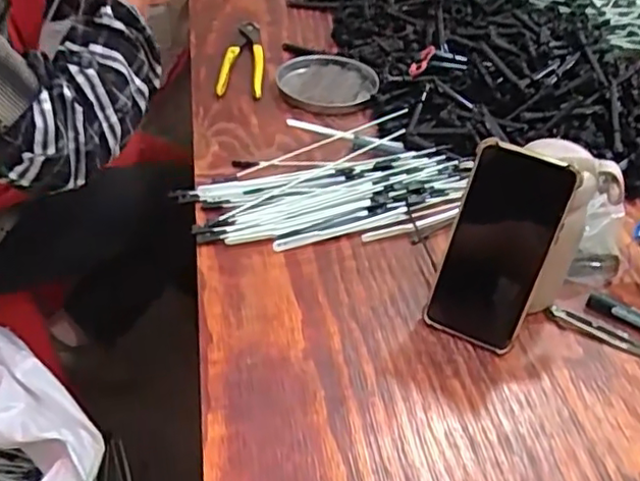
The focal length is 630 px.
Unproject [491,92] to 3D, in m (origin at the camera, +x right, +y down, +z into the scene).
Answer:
(0.212, -0.183, 0.785)

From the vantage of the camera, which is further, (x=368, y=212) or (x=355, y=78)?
(x=355, y=78)

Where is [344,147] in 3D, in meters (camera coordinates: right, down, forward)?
(0.028, -0.105, 0.715)

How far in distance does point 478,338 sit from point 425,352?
0.048 meters

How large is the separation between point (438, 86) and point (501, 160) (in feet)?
1.168

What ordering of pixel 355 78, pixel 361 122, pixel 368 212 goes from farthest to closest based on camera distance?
pixel 355 78
pixel 361 122
pixel 368 212

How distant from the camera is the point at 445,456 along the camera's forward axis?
0.457 metres

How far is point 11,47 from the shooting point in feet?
2.040

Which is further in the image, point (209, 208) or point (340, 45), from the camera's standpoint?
point (340, 45)

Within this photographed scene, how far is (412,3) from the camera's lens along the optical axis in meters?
1.029

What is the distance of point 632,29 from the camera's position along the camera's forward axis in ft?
3.201

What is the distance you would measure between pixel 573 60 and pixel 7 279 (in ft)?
2.654

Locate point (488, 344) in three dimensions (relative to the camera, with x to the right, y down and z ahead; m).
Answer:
(0.140, 0.087, 0.526)

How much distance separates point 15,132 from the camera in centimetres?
61.3

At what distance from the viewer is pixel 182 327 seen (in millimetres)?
1203

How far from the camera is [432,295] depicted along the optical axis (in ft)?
1.759

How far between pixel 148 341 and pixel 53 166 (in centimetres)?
63.9

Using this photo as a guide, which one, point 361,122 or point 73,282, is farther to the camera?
point 73,282

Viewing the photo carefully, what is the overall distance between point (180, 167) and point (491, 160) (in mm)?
618

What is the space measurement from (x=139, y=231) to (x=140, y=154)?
0.681ft

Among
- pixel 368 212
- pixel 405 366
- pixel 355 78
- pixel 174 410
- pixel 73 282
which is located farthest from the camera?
pixel 174 410

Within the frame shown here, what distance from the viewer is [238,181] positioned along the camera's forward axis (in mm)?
651

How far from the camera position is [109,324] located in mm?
1080
